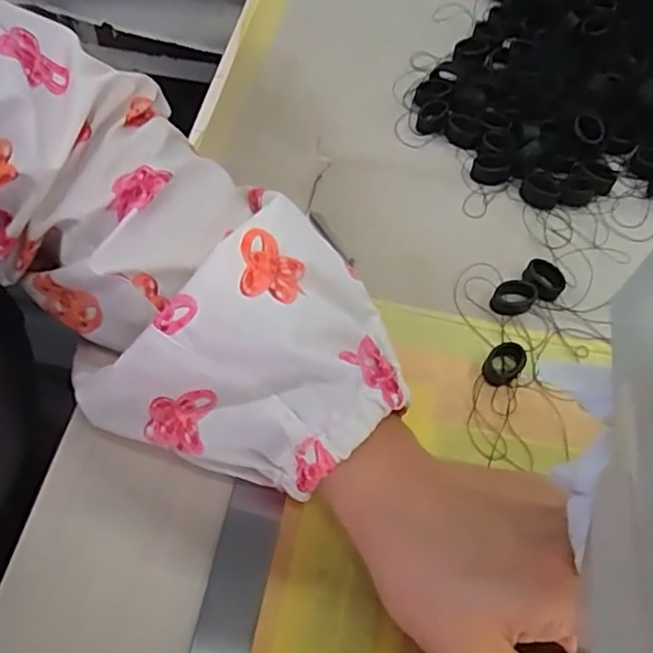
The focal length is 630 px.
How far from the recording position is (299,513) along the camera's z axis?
255 mm

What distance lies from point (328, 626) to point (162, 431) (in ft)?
0.31

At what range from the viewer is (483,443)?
273mm

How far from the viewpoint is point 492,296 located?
0.30m

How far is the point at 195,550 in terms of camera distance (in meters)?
0.25

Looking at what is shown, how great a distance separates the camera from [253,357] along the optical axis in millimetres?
217

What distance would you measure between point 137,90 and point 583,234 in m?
0.23

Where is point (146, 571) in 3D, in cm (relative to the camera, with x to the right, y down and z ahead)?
(-7.1, 9.7, 24.9)

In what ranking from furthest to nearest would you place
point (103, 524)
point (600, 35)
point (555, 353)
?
point (600, 35), point (555, 353), point (103, 524)

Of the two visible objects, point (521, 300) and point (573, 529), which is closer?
point (573, 529)

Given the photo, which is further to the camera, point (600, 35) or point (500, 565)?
point (600, 35)

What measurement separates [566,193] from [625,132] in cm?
6.6

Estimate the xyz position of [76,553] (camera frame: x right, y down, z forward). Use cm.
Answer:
(-9.9, 9.0, 24.9)

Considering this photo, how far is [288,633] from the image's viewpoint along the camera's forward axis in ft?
0.77

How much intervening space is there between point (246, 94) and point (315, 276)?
0.769ft

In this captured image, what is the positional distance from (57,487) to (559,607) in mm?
194

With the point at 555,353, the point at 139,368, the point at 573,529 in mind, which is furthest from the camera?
the point at 555,353

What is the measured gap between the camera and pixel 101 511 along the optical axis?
257 millimetres

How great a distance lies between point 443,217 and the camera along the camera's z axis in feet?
1.08

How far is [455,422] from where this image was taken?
0.909 feet

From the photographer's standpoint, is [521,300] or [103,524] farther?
[521,300]

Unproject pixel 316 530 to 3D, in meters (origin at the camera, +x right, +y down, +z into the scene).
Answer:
(-0.004, 0.081, 0.251)

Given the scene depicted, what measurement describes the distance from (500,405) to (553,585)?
0.10m
